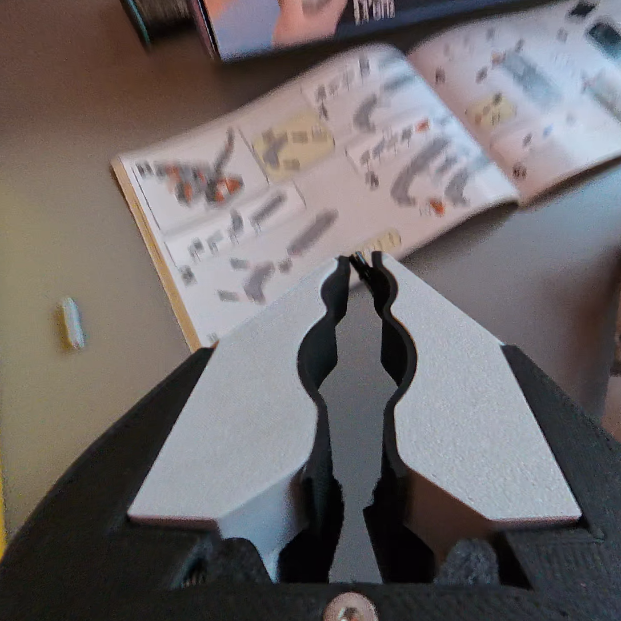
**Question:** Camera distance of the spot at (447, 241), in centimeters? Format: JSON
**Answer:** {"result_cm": 22.5}

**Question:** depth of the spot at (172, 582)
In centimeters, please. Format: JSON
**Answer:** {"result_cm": 6.1}

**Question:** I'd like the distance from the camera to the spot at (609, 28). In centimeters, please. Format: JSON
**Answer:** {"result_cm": 27.4}

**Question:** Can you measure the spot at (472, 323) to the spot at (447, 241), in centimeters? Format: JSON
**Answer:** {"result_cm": 13.7}

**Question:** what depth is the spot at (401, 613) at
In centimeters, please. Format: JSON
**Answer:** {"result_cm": 5.1}

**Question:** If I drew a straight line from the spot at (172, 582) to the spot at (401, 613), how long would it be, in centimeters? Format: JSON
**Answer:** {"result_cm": 2.9}

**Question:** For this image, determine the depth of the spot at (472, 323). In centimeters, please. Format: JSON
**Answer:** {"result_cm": 9.8}

